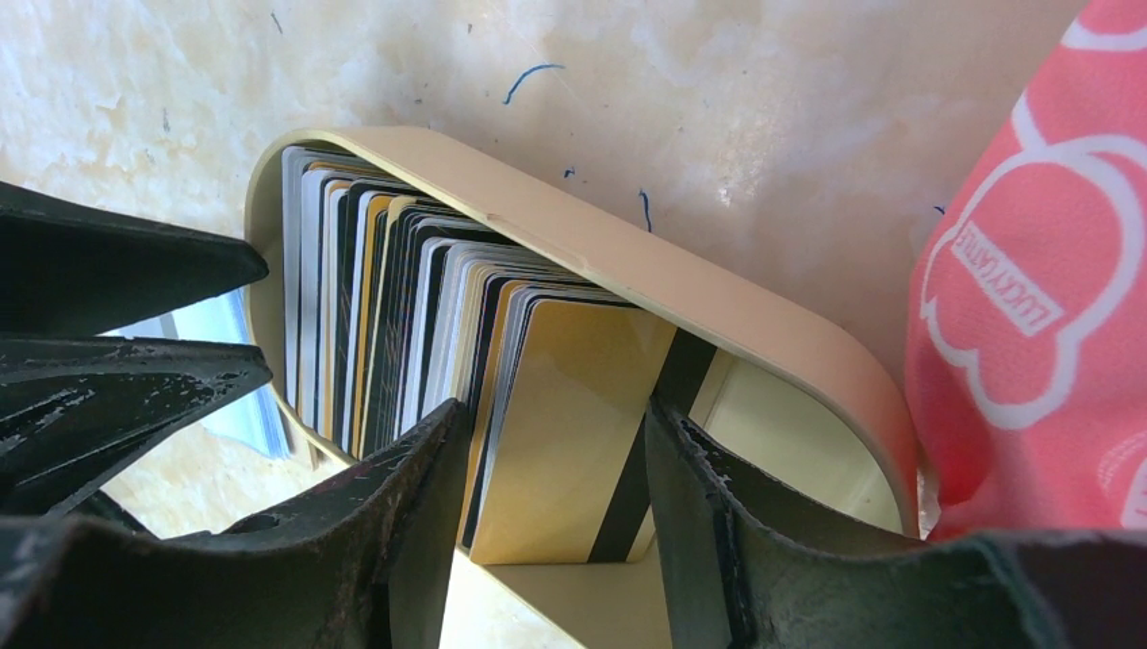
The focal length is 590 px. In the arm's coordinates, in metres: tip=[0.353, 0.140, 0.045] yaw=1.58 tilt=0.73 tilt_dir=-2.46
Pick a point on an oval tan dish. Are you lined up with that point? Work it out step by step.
Oval tan dish: pixel (790, 422)
Spot straight below the gripper: (558, 409)
Offset right in the picture ≈ 0.053 m
Offset up in the picture ≈ -0.002 m
Picture right, in the arm's axes = (cos(yaw), sin(yaw)) = (cos(1.58), sin(1.58)) = (-0.009, 1.000)
Picture up, in the arm's axes = (-sin(yaw), cos(yaw)) = (-1.000, -0.009)
Move = offset right · picture right + offset up · picture up = 0.053 · (-0.009, 1.000) + (-0.002) · (-1.000, -0.009) = (0.002, 0.053) m
Goal = tip + move = (0.353, 0.140) + (0.002, 0.053) = (0.355, 0.193) m
Distance to move = √(0.002² + 0.053²) = 0.053 m
Lined up (within 0.02 m)? 0.053 ≥ 0.02, so no
